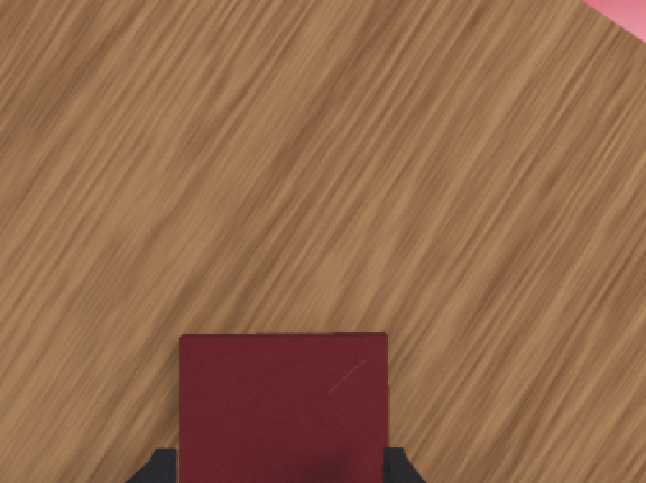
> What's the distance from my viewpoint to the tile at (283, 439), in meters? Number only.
0.176
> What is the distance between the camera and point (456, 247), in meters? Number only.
0.179
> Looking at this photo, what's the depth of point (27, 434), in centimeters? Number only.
18.1
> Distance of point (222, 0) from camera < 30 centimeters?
yes
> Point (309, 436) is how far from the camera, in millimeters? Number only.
176
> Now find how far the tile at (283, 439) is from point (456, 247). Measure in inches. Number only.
3.3
